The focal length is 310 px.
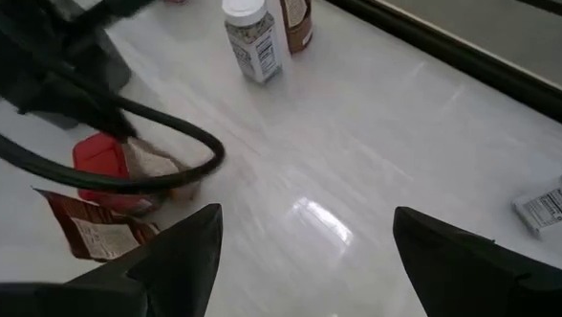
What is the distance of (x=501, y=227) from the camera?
0.293 m

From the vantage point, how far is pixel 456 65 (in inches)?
14.74

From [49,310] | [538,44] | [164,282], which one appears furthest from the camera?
[538,44]

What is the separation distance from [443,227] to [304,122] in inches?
11.64

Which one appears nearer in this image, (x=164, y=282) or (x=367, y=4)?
(x=164, y=282)

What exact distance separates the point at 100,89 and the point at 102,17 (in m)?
0.052

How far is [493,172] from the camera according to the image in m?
0.316

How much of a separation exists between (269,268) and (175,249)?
0.251 meters

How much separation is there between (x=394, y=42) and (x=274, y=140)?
0.205 meters

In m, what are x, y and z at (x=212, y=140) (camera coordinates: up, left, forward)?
(0.022, 0.082, 0.373)

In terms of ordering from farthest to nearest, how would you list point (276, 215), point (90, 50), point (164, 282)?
point (276, 215) → point (90, 50) → point (164, 282)

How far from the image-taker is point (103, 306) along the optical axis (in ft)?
0.149

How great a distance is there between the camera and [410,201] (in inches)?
12.43

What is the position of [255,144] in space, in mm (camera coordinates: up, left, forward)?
(17, 30, 369)

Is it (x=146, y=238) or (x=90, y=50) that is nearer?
(x=90, y=50)

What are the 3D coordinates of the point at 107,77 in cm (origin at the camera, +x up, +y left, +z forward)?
(10.5, 22.4, 40.0)

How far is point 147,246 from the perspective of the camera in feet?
0.238

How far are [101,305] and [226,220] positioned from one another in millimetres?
293

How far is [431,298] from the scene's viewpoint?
8.4 centimetres

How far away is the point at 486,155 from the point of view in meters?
0.325

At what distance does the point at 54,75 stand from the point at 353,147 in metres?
0.278

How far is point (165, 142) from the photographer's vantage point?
1.271 ft

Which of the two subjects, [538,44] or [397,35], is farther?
[538,44]
